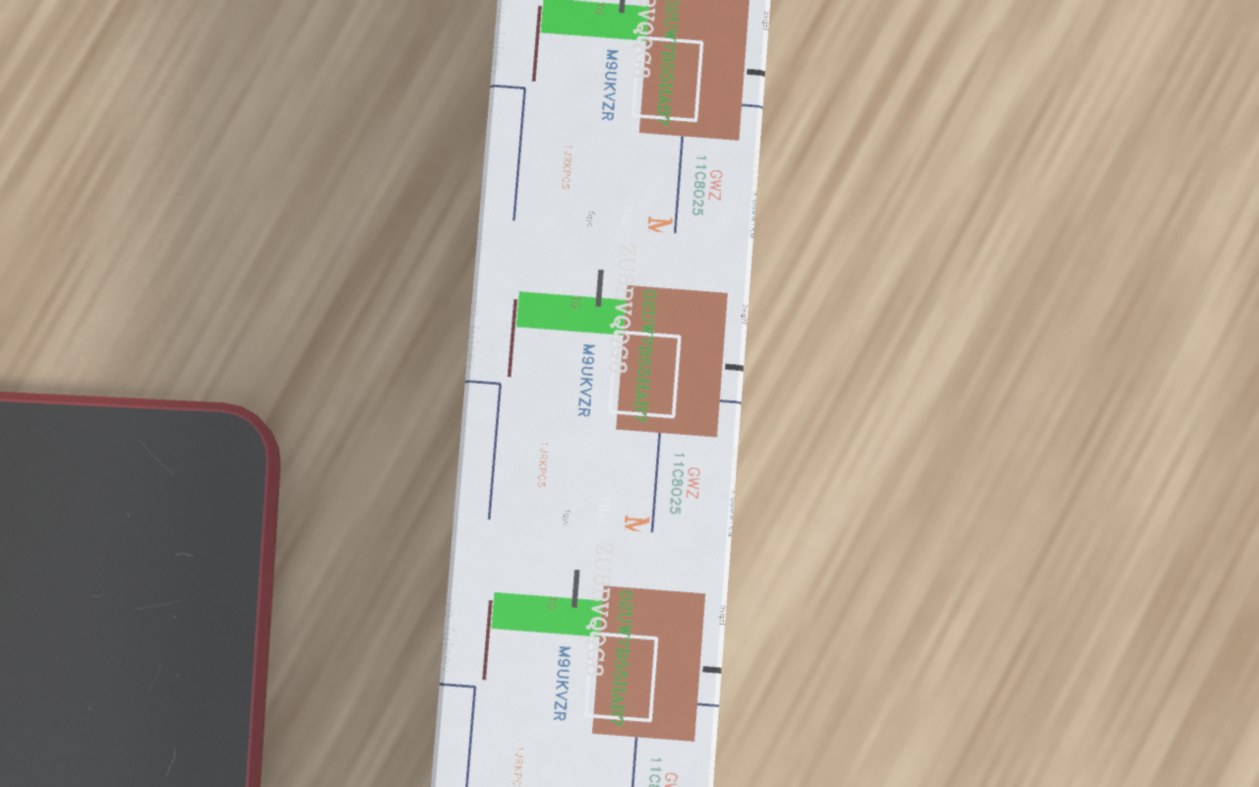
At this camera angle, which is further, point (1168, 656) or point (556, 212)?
point (1168, 656)

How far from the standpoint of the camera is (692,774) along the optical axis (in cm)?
51.9

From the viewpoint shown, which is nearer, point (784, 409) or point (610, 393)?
point (610, 393)

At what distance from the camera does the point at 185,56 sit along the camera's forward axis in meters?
0.578

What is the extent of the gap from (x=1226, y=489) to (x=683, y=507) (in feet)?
0.361

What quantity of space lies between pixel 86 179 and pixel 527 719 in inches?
5.42

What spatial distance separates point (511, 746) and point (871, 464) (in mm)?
94

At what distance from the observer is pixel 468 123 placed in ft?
1.894

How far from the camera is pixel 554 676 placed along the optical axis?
1.710ft

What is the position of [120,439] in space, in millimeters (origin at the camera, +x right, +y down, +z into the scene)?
(-92, 8, 561)

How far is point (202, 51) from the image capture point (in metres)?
0.579

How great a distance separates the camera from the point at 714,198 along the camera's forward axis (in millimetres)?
532

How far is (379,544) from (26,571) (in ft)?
0.209

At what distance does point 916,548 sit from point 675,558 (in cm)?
6.3

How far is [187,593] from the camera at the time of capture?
0.557 meters

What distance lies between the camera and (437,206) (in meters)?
0.575

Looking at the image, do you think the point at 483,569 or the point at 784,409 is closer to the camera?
the point at 483,569

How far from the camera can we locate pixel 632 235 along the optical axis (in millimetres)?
531

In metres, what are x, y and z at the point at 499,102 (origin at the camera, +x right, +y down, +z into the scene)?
(-0.022, -0.050, 0.534)

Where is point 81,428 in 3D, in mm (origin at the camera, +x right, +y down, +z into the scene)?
(-99, 6, 561)

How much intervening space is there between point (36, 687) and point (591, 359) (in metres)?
0.118
